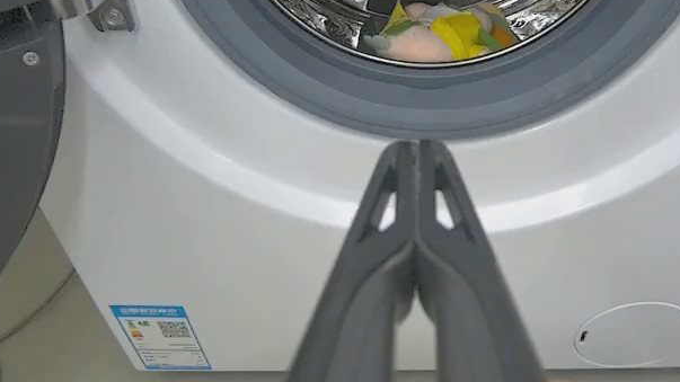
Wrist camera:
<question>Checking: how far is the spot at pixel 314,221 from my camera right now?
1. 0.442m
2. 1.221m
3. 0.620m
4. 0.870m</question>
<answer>1.</answer>
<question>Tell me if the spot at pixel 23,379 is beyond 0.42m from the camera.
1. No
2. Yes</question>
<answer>2.</answer>
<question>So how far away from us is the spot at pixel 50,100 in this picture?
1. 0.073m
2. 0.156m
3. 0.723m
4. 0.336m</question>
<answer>4.</answer>
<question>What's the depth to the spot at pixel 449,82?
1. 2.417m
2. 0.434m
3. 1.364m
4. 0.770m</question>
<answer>2.</answer>
